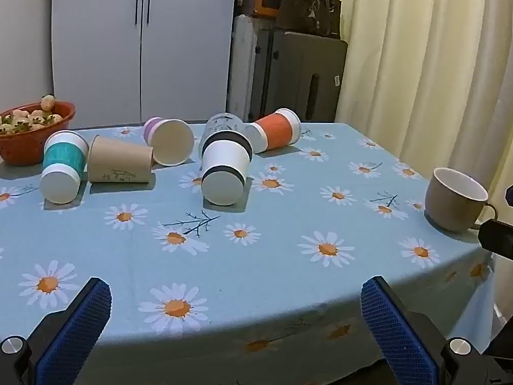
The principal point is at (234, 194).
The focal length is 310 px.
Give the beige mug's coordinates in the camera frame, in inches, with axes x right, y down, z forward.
12.0, 0.3, 14.1

